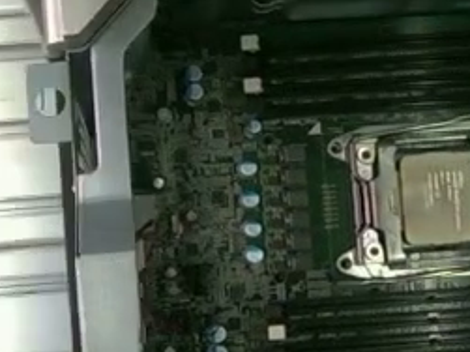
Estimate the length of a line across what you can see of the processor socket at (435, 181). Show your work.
True span ≈ 7.3 cm
Edge pixels: (432, 124), (442, 273)
Span in pixels = √((442 − 432)² + (273 − 124)²) = 149 px
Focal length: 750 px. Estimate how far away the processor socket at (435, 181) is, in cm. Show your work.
Depth = focal length × true span ÷ span in pixels = 750 × 7.3 ÷ 149 = 36.7 cm
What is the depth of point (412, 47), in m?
0.361
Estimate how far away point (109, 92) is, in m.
0.224
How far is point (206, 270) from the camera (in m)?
0.357
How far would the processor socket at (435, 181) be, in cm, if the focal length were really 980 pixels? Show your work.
Depth = focal length × true span ÷ span in pixels = 980 × 7.3 ÷ 149 = 48.0 cm
